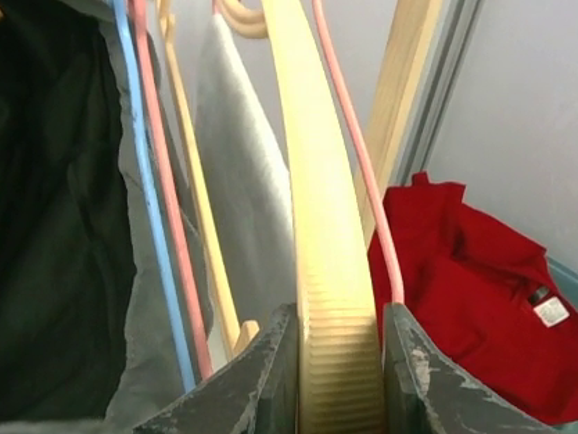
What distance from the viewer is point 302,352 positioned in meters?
0.124

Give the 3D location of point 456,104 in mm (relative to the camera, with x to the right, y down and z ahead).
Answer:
(232, -155, 812)

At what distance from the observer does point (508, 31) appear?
708 mm

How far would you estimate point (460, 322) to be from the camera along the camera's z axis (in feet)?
2.209

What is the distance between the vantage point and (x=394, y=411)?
0.354 ft

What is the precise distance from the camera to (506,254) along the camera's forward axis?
736 mm

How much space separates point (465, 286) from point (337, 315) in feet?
2.019

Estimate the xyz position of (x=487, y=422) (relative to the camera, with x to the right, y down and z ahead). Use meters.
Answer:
(0.026, 0.027, 0.074)

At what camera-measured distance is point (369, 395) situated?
122 mm

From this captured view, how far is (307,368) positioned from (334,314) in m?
0.014

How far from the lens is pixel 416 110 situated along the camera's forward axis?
841mm

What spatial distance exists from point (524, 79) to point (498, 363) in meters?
0.345

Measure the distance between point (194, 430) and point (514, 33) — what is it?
28.74 inches

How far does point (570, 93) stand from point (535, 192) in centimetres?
14.1

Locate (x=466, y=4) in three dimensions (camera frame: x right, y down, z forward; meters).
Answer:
(0.219, -0.261, 0.728)

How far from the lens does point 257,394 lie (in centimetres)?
8.9

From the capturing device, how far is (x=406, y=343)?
4.35 inches

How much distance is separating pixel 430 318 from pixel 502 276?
0.130 meters
